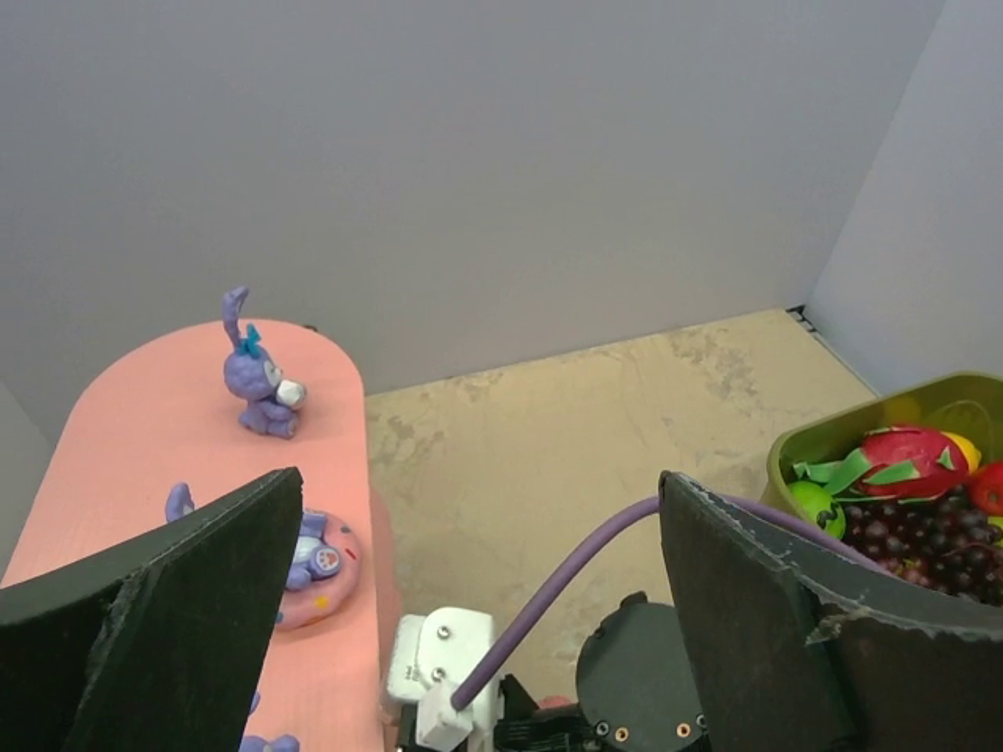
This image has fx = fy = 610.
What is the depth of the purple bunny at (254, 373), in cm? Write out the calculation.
Real size ≈ 7.9 cm
Edges: (223, 319), (290, 436)
Size in pixels = √((290 - 223)² + (436 - 319)²) = 135 px
Distance = focal length · real size / size in pixels = 610 · 7.9 / 135 = 35.7 cm
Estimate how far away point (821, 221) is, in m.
0.969
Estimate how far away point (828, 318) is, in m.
1.069
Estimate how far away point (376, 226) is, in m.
0.722
